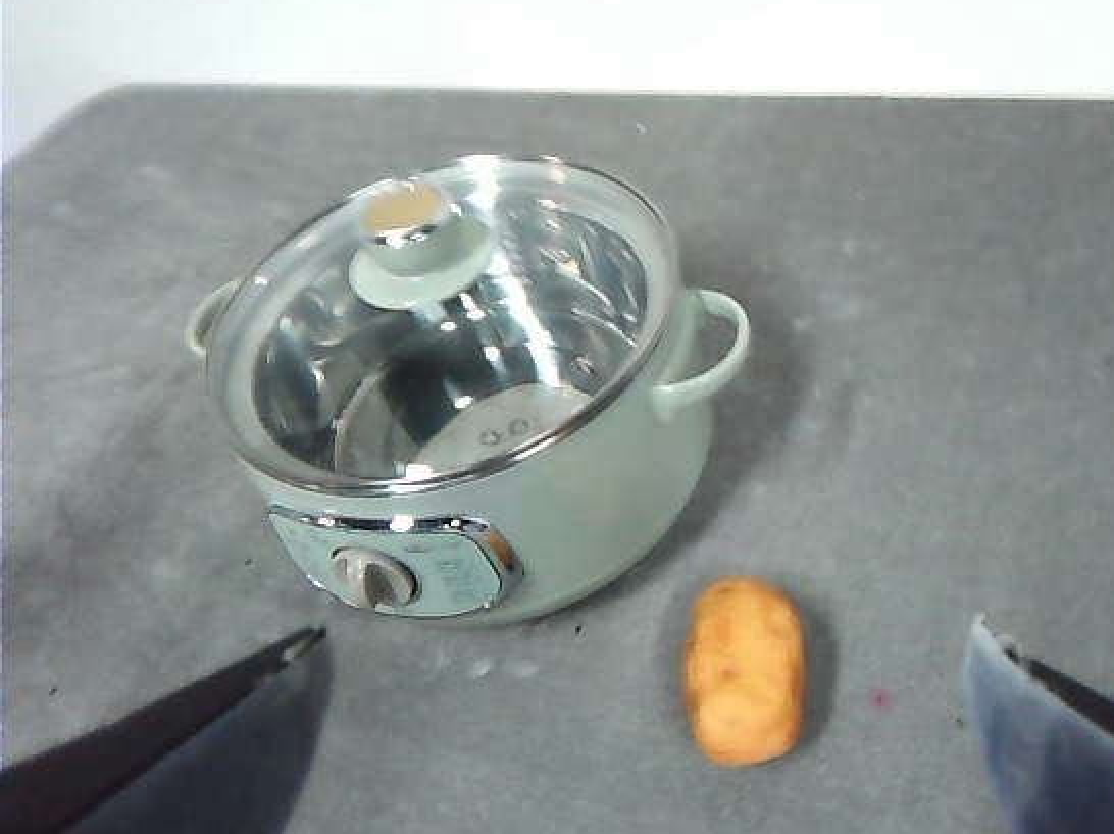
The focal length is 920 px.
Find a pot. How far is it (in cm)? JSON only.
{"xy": [529, 508], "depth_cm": 40.5}
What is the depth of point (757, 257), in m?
0.646
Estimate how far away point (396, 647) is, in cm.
49.6
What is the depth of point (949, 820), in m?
0.398
